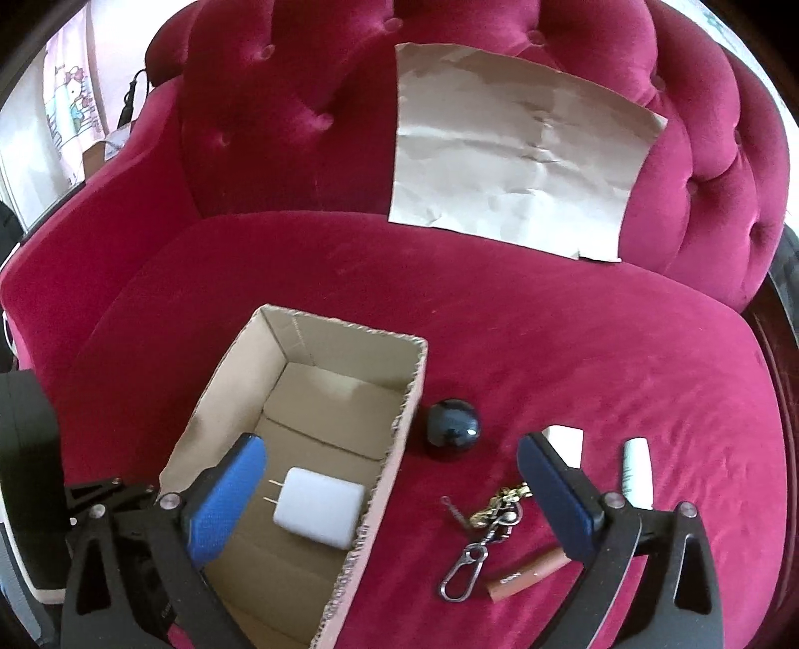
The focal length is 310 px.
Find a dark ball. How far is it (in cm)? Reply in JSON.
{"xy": [453, 427], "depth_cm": 17.9}
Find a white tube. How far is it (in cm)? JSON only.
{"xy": [637, 472], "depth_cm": 16.2}
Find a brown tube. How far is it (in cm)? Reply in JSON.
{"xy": [530, 579], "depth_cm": 13.9}
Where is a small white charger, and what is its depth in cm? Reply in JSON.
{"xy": [567, 442], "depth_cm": 18.0}
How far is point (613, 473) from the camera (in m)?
0.182
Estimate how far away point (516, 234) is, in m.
0.337
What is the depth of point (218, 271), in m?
0.332
